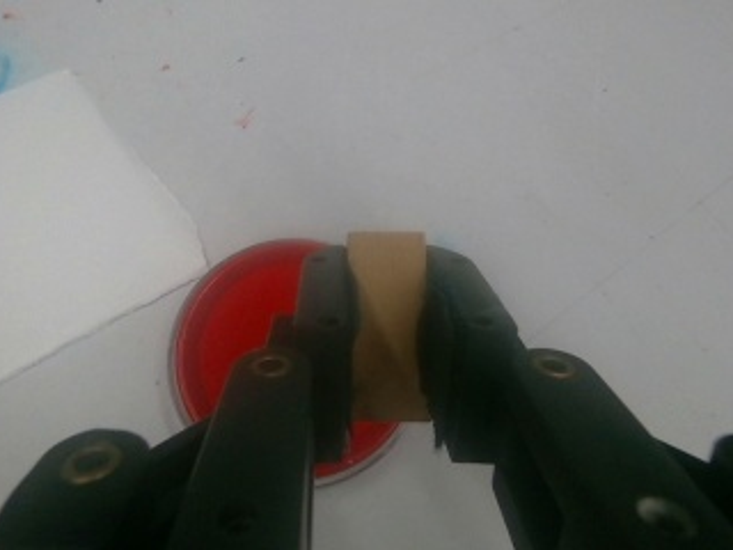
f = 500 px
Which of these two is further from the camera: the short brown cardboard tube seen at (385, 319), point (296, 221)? point (296, 221)
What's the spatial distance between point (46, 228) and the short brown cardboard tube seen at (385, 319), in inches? 5.6 inches
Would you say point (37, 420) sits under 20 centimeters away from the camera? yes
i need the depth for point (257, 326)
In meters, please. 0.159 meters
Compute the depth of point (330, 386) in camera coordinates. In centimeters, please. 7.8 centimeters
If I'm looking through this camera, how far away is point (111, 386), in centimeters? 15.6 centimeters
